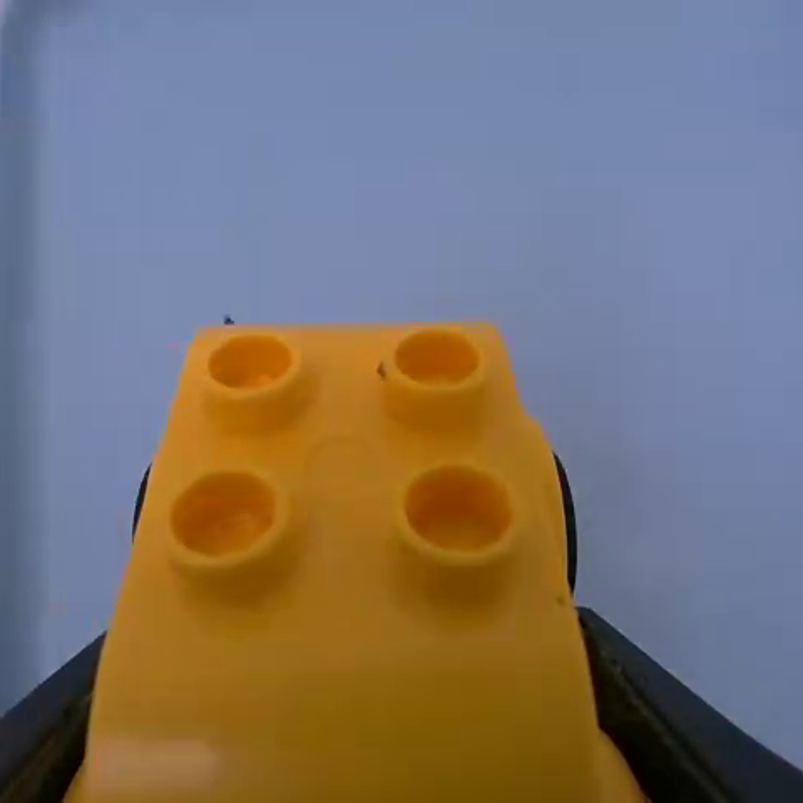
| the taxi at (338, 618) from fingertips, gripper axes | Left by 2 mm, up by 31 mm, back by 26 mm |
